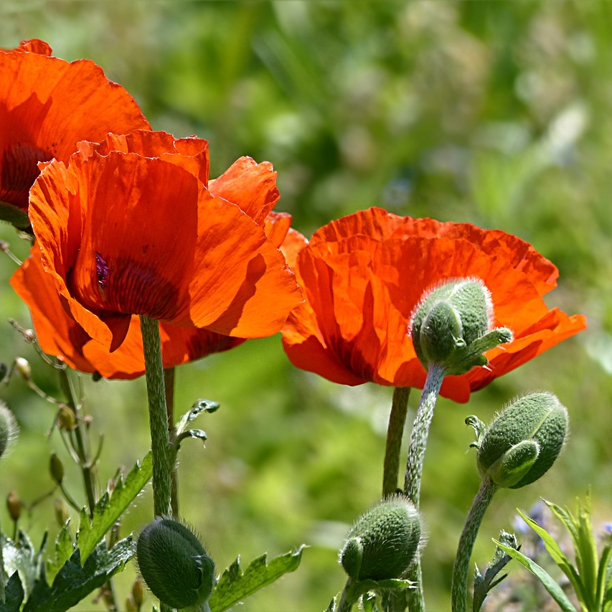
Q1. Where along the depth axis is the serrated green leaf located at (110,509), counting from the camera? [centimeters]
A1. Somewhere near 61.2 centimeters.

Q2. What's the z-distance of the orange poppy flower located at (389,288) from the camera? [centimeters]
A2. 61.8 centimeters.

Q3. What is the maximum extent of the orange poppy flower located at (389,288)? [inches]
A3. I'd say 4.0 inches.

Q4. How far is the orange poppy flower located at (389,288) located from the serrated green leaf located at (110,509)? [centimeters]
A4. Approximately 12.4 centimeters.

